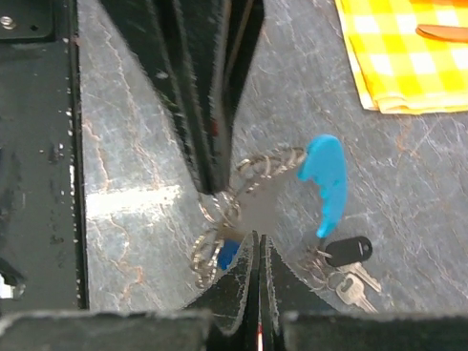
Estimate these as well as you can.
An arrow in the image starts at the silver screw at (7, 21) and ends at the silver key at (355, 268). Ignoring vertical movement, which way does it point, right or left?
Right.

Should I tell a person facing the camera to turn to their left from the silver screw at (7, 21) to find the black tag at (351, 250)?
Yes.

